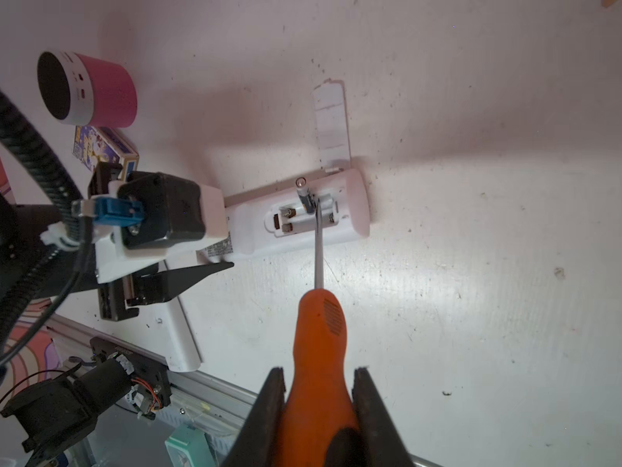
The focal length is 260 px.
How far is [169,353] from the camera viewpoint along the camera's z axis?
0.349 metres

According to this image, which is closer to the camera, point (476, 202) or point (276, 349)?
point (476, 202)

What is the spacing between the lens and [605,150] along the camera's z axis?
137mm

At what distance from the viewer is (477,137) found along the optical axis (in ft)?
0.527

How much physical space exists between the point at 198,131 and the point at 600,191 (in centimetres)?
30.7

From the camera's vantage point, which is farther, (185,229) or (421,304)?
(421,304)

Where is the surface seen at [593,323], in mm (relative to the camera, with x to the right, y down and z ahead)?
(176, 52, 157)

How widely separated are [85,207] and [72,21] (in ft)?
1.098

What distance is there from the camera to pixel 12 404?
32.8 cm

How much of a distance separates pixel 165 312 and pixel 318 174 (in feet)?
0.873

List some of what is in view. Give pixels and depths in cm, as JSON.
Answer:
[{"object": "orange screwdriver", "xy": [319, 323], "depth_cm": 9.6}, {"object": "white remote control", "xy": [357, 210], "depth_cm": 19.1}]

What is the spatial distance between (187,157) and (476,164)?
0.263m

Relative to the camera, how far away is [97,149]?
31.2 cm

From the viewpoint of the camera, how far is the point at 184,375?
1.285 ft

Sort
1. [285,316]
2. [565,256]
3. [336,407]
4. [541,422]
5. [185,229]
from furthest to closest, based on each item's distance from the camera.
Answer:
[285,316], [541,422], [565,256], [185,229], [336,407]

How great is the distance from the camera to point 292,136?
0.217 m

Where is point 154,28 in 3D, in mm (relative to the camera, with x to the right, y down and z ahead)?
(-148, -183, 253)

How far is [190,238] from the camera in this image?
0.135m
